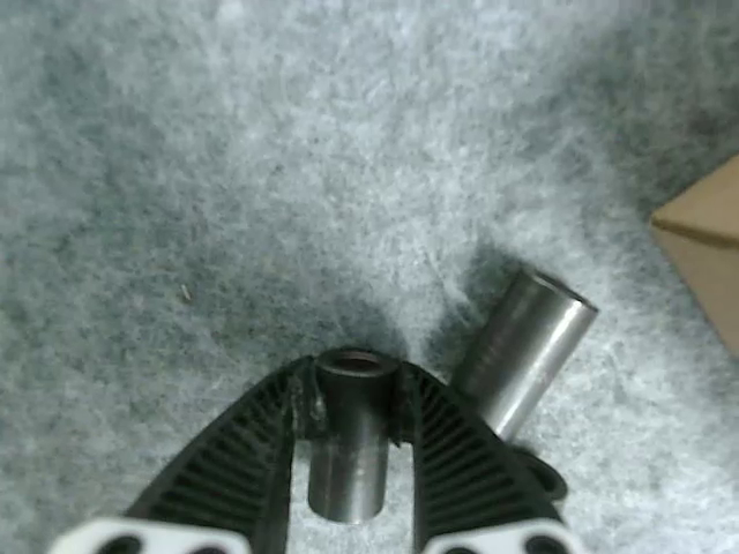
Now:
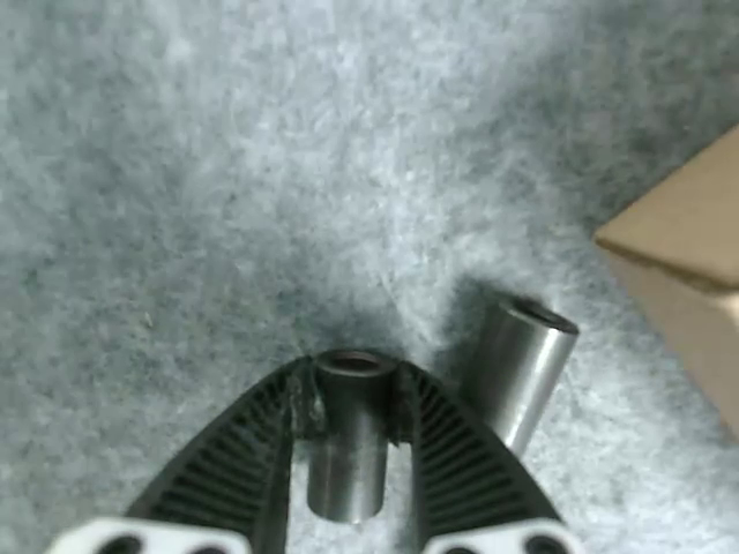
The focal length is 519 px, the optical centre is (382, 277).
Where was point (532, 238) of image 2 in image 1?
[586, 219]
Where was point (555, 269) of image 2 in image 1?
[607, 251]
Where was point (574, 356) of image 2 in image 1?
[620, 340]
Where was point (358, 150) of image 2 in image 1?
[411, 123]
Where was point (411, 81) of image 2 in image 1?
[471, 52]
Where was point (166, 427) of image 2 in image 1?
[200, 403]
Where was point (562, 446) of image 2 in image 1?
[603, 430]
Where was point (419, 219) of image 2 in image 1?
[470, 197]
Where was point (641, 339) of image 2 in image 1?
[689, 325]
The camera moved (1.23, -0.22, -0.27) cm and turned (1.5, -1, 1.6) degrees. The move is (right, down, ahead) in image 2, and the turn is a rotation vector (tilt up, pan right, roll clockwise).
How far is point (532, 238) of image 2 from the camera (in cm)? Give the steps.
Same point in image 1: (586, 219)
Lens distortion: small
With the camera's turn undone = (586, 219) rotated by (-1.5, 1, -1.6) degrees = (594, 227)
Disparity in x = 594 − 532 = 62 px
Pixels from centre = 594 − 382 = 212 px
Depth = (focal length × move right − pixels from centre × move ahead) ÷ disparity = (519 × 1.23 − 212 × (-0.27)) ÷ 62 = (638.37 − (-57.24)) ÷ 62 = 695.61 ÷ 62 = 11.2 cm
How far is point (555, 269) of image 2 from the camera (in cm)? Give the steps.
Same point in image 1: (607, 251)
Lens distortion: small
With the camera's turn undone = (607, 251) rotated by (-1.5, 1, -1.6) degrees = (617, 258)
Disparity in x = 617 − 555 = 62 px
Pixels from centre = 617 − 382 = 235 px
Depth = (focal length × move right − pixels from centre × move ahead) ÷ disparity = (519 × 1.23 − 235 × (-0.27)) ÷ 62 = (638.37 − (-63.45)) ÷ 62 = 701.82 ÷ 62 = 11.3 cm
